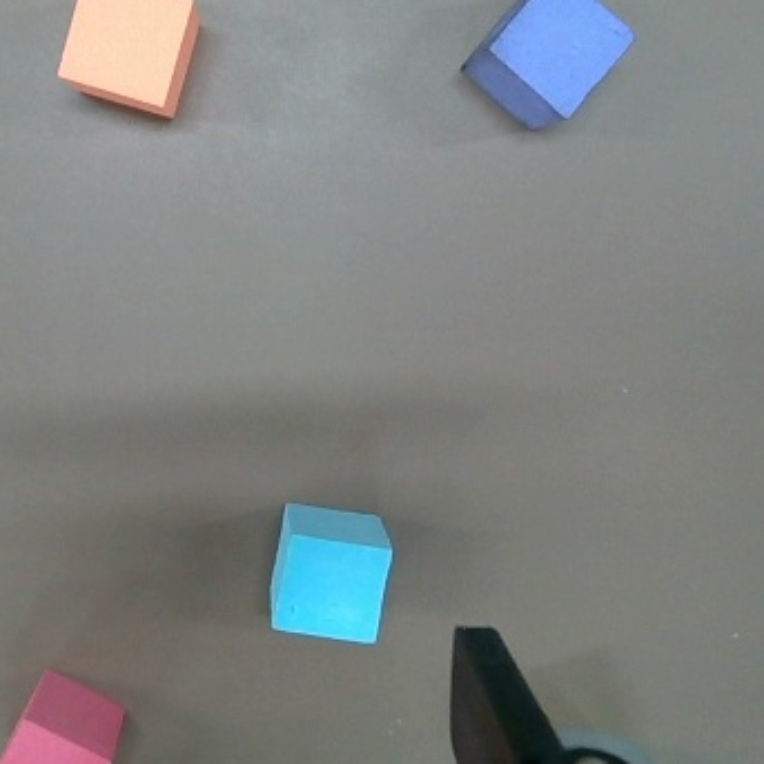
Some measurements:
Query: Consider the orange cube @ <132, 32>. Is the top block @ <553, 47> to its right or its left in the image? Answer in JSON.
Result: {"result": "right"}
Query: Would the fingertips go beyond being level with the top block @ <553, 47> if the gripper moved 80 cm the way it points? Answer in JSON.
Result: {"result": true}
